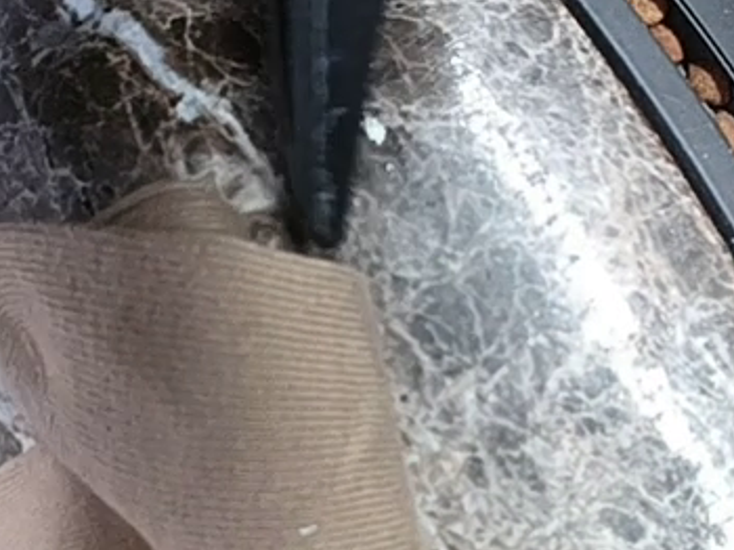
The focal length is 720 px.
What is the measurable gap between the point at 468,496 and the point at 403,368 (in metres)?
0.022

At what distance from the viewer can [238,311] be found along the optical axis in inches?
3.16

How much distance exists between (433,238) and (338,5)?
4.2cm

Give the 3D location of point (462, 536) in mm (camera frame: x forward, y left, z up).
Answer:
(105, -15, -40)

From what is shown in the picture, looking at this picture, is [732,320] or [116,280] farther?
[732,320]

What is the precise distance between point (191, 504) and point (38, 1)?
0.350 ft

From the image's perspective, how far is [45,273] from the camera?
0.080m

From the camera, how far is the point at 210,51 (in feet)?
0.402

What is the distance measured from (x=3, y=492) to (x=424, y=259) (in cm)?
8.0

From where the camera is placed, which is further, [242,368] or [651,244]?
[651,244]

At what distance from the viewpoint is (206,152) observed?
0.119 metres

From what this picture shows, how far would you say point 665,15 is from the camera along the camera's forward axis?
12.2cm

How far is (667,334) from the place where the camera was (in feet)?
0.354

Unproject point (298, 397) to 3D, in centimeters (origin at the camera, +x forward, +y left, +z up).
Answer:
(8.1, 0.8, -1.4)

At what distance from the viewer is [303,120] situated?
0.098 m

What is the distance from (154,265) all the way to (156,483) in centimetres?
2.6

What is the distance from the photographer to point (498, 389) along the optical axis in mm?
108

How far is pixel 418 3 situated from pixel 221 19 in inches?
1.40

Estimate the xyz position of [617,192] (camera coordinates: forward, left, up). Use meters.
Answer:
(0.112, -0.041, 0.014)

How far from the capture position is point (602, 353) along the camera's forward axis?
0.108m

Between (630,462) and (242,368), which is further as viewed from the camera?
(630,462)
